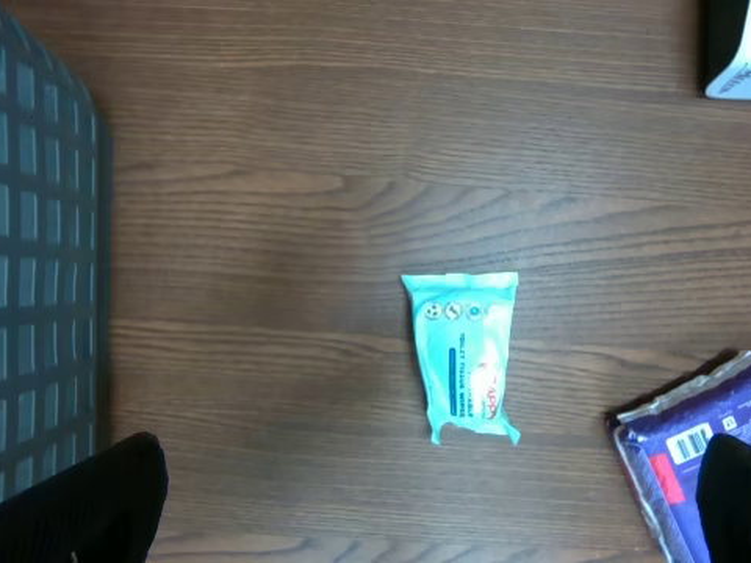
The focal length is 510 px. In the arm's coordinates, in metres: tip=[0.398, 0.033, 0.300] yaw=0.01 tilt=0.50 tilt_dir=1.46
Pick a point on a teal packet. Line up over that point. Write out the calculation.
Teal packet: pixel (460, 302)
Where the gripper would land: (396, 340)
Error right in the image ≈ 0.046 m
Error up in the image ≈ 0.031 m
Image right, in the arm's axes = (cos(yaw), sin(yaw)) = (cos(0.01), sin(0.01)) = (1.000, 0.010)
Image up, in the arm's axes = (-sin(yaw), cos(yaw)) = (-0.010, 1.000)
Move = error right × image right + error up × image up = 0.046 × (1.000, 0.010) + 0.031 × (-0.010, 1.000) = (0.046, 0.031) m
Goal = tip + move = (0.398, 0.033) + (0.046, 0.031) = (0.444, 0.064) m
Length of the move = √(0.046² + 0.031²) = 0.055 m
Lined up already (within 0.02 m)? 0.055 ≥ 0.02, so no
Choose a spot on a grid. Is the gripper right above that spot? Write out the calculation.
Grid: pixel (8, 122)
Where the gripper would land: (396, 340)
Error right in the image ≈ -0.204 m
Error up in the image ≈ 0.119 m
Image right, in the arm's axes = (cos(yaw), sin(yaw)) = (cos(0.01), sin(0.01)) = (1.000, 0.010)
Image up, in the arm's axes = (-sin(yaw), cos(yaw)) = (-0.010, 1.000)
Move = error right × image right + error up × image up = -0.204 × (1.000, 0.010) + 0.119 × (-0.010, 1.000) = (-0.205, 0.117) m
Goal = tip + move = (0.398, 0.033) + (-0.205, 0.117) = (0.193, 0.150) m
Length of the move = √((-0.205)² + 0.117²) = 0.236 m
Lined up (within 0.02 m)? 0.236 ≥ 0.02, so no
